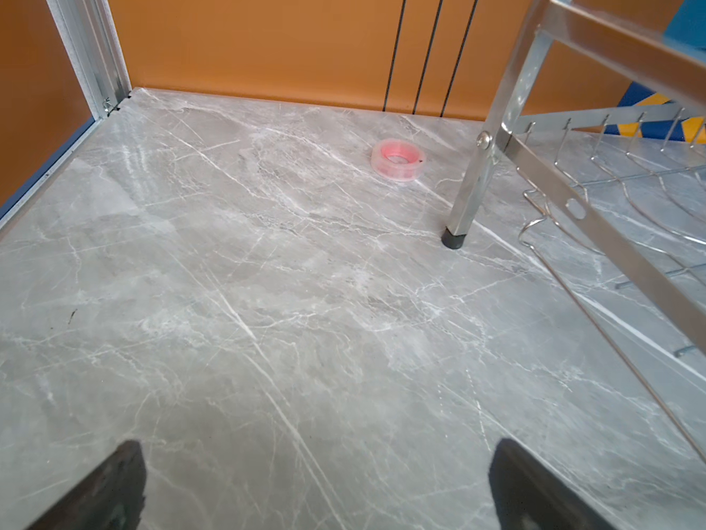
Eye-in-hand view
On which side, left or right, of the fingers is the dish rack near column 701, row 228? From what I can see, right.
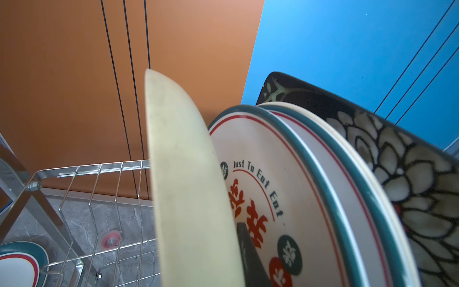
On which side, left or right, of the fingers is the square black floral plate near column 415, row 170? From what I can see, right.
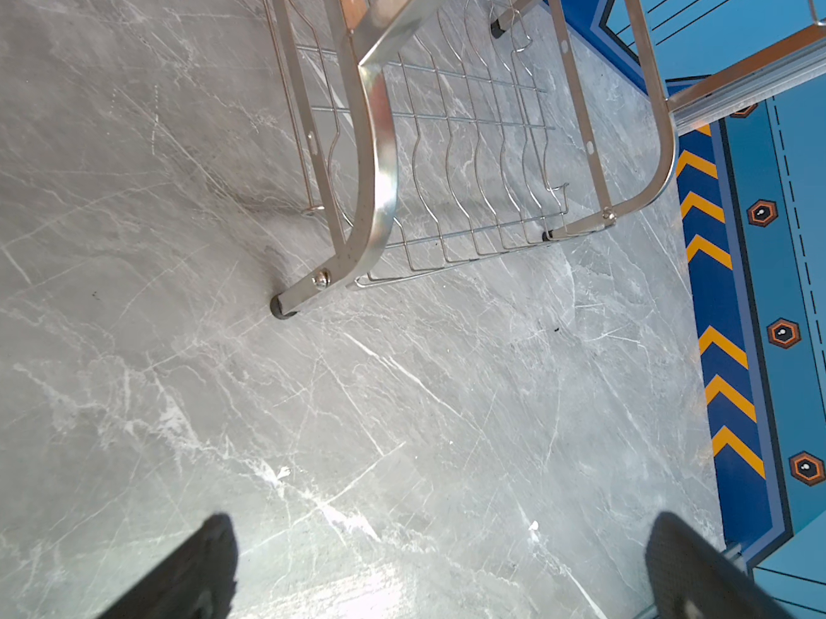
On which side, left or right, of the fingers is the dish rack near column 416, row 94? From what I can see, left.
